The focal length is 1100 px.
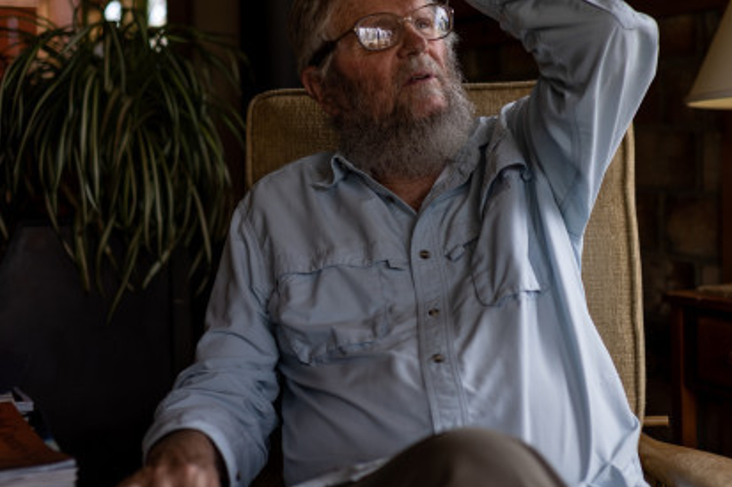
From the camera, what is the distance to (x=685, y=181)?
93.6 inches

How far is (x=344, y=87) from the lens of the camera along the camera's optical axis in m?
1.78

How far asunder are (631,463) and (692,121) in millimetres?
1107

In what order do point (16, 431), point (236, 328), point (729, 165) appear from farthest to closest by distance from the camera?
point (729, 165), point (236, 328), point (16, 431)

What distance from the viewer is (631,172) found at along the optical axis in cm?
170

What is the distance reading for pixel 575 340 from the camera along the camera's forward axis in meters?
1.48

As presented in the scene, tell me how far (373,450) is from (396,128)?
0.50m

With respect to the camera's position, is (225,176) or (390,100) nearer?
(390,100)

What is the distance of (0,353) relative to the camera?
158cm

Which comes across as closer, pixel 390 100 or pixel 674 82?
pixel 390 100

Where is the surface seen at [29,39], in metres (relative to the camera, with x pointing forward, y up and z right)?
(2.31, 0.42, -0.69)

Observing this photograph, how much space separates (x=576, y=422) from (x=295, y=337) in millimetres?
416

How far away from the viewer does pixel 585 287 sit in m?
1.71

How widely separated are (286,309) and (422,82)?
1.34 feet

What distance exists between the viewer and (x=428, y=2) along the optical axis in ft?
5.64

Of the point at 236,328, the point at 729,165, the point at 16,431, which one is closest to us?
the point at 16,431

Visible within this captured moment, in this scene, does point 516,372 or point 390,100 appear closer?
point 516,372

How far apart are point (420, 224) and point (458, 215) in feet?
0.19

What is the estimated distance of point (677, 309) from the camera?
2.05 metres

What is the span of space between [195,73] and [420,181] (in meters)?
0.85

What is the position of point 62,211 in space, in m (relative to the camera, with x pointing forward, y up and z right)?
(2.43, 0.07, -0.66)

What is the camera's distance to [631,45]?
1.47 meters

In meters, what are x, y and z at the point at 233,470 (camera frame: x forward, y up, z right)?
(1.32, -0.27, -0.16)
